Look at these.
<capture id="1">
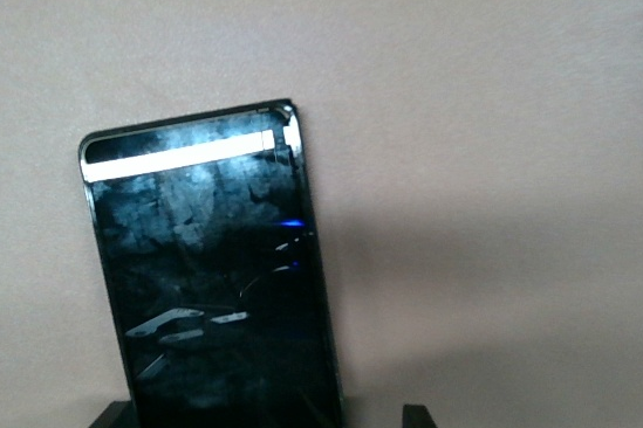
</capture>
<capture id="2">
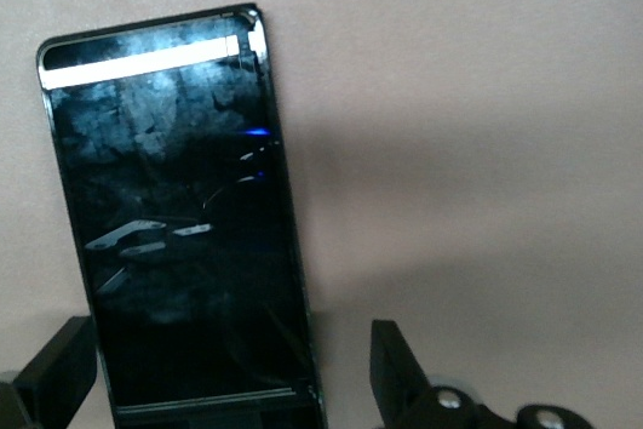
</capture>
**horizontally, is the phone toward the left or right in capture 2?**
Left

